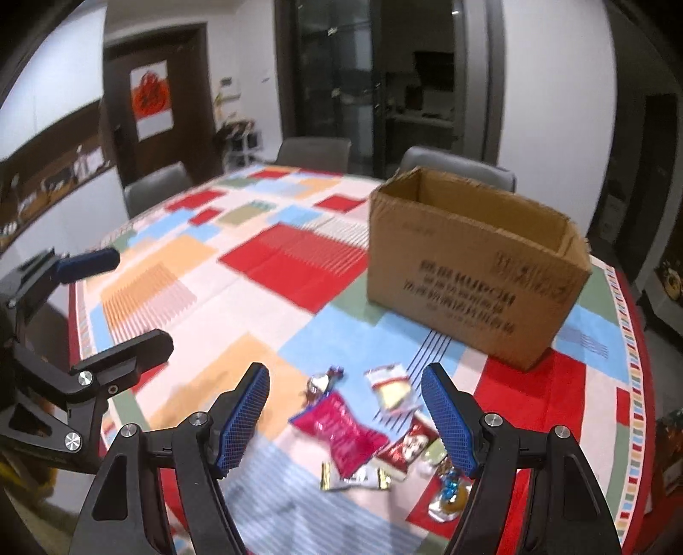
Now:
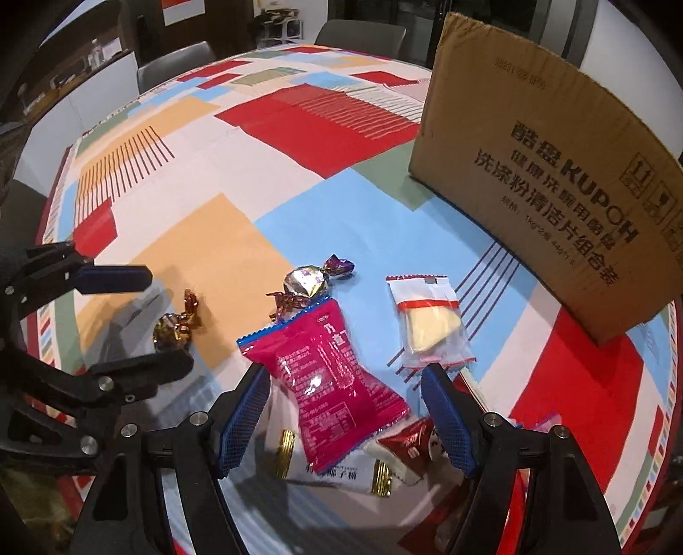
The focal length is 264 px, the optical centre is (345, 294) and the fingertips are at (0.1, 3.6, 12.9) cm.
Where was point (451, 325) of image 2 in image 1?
[405, 390]
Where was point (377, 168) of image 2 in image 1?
[347, 299]
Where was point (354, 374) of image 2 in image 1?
[355, 424]
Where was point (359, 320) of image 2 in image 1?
[352, 399]
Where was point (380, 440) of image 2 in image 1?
[378, 456]
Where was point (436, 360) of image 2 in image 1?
[401, 411]
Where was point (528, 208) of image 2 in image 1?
[443, 307]
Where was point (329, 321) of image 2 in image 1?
[336, 401]
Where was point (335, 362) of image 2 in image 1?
[344, 419]
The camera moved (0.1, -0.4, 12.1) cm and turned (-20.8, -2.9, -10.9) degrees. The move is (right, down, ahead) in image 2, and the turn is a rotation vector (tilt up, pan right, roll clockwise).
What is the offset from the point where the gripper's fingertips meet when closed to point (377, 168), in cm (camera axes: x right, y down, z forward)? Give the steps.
Match in image 1: (347, 299)
Lens distortion: too large to triangulate
Estimated depth ≈ 21.8 cm
Right of the camera ≈ 2.9 cm
Down from the camera ≈ -11.4 cm
Offset = (right, down, depth) - fingertips = (2.9, -11.4, 21.8) - (0.1, 3.6, 12.9) = (2.8, -15.0, 8.9) cm
Is that point where the fingertips would close? no
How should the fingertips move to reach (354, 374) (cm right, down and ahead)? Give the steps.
Match in image 1: (355, 424)
Lens distortion: too large to triangulate
Estimated depth ≈ 11.4 cm
Right of the camera = (x - centre x) * depth / focal length = (354 - 345) * 11.4 / 264 = 0.4 cm
Down from the camera = (y - centre y) * depth / focal length = (374 - 294) * 11.4 / 264 = 3.5 cm
Offset = (right, down, depth) - fingertips = (0.4, 3.5, 11.4) - (0.1, 3.6, 12.9) = (0.3, -0.1, -1.5) cm
Is that point where the fingertips would close? yes
